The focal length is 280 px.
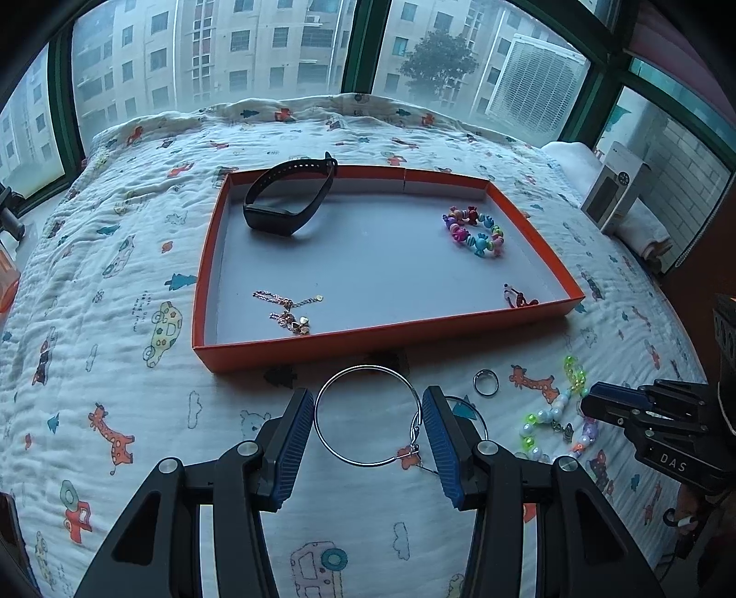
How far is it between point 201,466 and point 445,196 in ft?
1.087

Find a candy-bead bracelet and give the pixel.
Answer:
(476, 230)

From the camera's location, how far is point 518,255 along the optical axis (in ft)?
0.856

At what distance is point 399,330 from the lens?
6.02 inches

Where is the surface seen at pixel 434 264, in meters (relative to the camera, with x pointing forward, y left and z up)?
(0.226, -0.054, 0.046)

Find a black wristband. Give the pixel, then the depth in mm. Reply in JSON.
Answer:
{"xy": [290, 195], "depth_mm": 252}

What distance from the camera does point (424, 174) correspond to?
0.277 m

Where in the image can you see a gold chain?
[290,308]

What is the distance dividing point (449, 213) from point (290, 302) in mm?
199

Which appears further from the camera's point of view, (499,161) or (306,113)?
(499,161)

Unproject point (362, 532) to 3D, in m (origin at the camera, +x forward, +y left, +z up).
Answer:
(0.111, 0.003, -0.105)

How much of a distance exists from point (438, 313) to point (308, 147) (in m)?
0.292

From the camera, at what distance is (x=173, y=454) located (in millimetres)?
113

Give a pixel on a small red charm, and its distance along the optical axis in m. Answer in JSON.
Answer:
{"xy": [518, 296], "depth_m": 0.217}

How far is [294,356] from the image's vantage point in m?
0.150

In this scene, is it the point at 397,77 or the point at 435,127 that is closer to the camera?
the point at 397,77

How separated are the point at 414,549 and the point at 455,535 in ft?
0.077

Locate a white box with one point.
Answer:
[617, 188]

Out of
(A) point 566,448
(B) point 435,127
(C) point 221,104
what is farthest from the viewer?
(B) point 435,127

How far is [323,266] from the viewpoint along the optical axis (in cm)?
20.5

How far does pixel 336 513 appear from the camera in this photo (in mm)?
115

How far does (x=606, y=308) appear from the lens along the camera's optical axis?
24.9 centimetres

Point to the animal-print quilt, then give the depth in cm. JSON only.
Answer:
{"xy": [138, 276], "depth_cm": 17.3}
